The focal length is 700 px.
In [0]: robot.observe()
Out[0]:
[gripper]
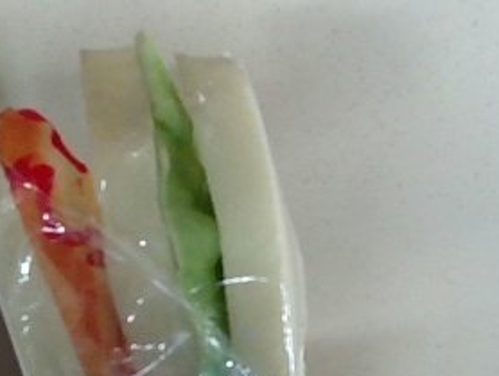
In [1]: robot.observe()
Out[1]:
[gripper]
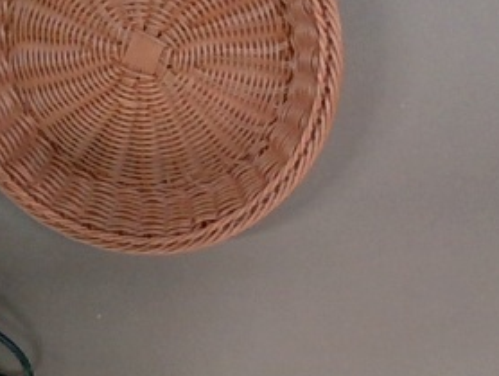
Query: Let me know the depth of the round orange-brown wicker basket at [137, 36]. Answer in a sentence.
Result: The distance between the camera and the round orange-brown wicker basket at [137, 36] comes out to 534 millimeters.
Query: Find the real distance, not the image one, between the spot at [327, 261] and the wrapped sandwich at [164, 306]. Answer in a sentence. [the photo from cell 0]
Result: The spot at [327, 261] and the wrapped sandwich at [164, 306] sit about 82 millimeters from each other.
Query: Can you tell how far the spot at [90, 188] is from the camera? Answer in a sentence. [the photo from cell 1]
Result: The depth of the spot at [90, 188] is 565 millimeters.
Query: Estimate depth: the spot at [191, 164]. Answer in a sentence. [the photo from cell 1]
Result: The estimated depth of the spot at [191, 164] from the camera is 562 millimeters.
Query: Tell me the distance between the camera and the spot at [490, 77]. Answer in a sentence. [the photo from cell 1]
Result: The image puts the spot at [490, 77] at a depth of 533 millimeters.
